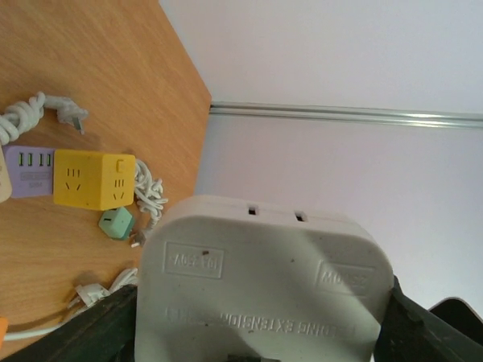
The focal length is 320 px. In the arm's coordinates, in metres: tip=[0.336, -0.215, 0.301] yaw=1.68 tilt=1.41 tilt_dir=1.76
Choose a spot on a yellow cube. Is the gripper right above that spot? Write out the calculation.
Yellow cube: pixel (92, 180)
Spot straight below the gripper: left of the image
Error right in the image ≈ 0.190 m
Error up in the image ≈ -0.040 m
Image right, in the arm's axes = (cos(yaw), sin(yaw)) = (cos(1.68), sin(1.68)) = (-0.109, 0.994)
Image up, in the arm's axes = (-sin(yaw), cos(yaw)) = (-0.994, -0.109)
Move = error right × image right + error up × image up = 0.190 × (-0.109, 0.994) + (-0.040) × (-0.994, -0.109) = (0.019, 0.193) m
Target = tip + move = (0.336, -0.215) + (0.019, 0.193) = (0.355, -0.022) m
Length of the move = √(0.019² + 0.193²) = 0.194 m
Lined up (within 0.02 m)? 0.194 ≥ 0.02, so no
